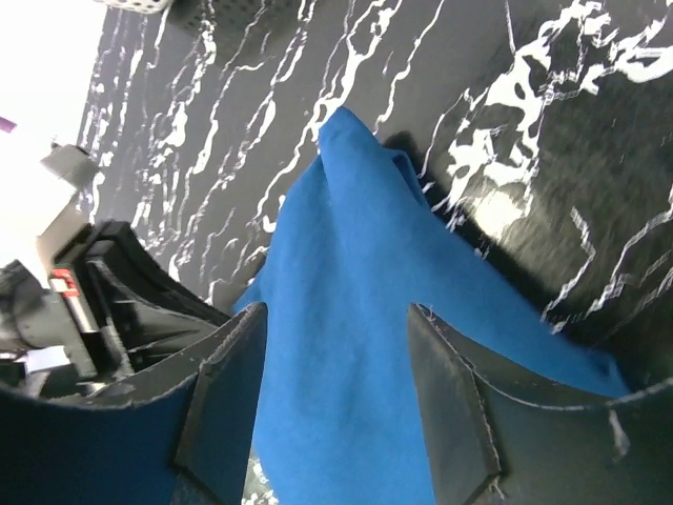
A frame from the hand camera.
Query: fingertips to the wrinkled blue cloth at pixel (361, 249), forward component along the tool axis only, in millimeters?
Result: 57 mm
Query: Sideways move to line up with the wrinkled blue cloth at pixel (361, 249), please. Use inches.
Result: Right by 0.5 in
